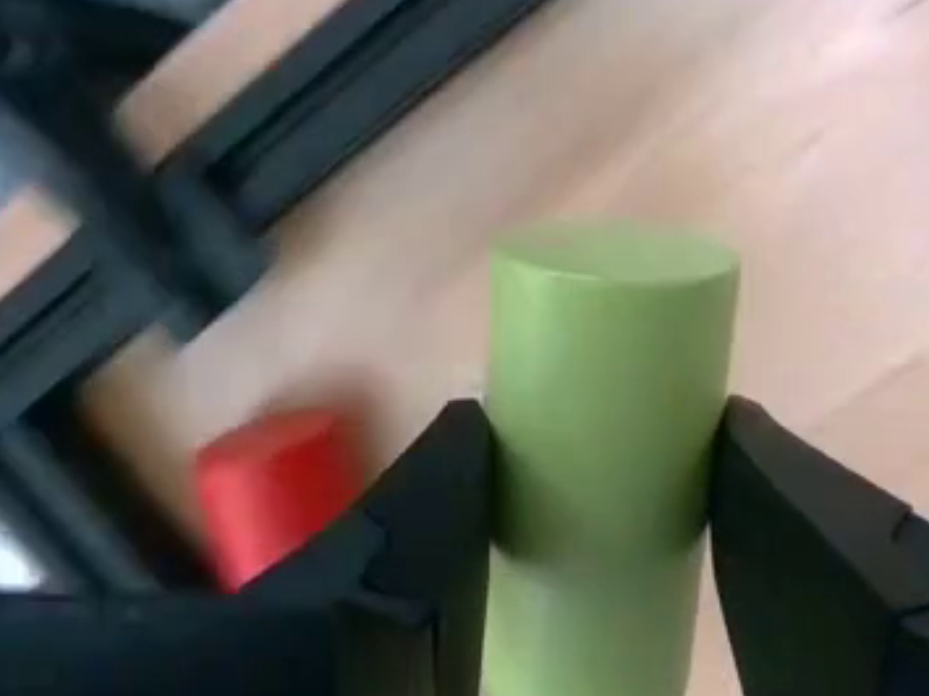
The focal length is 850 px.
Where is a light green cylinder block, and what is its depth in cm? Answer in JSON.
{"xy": [608, 385], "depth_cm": 8.7}
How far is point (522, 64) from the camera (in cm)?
16.3
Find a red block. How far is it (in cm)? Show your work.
Pixel: (276, 493)
Opposite edges: (205, 523), (362, 445)
Size in pixels = √((362 − 205)² + (523 − 445)²) = 175 px
Real size ≈ 3.5 cm
Distance from the camera = focal length × real size / size in pixels = 850 × 3.5 / 175 = 17.0 cm
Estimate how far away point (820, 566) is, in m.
0.071
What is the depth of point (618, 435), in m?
0.089
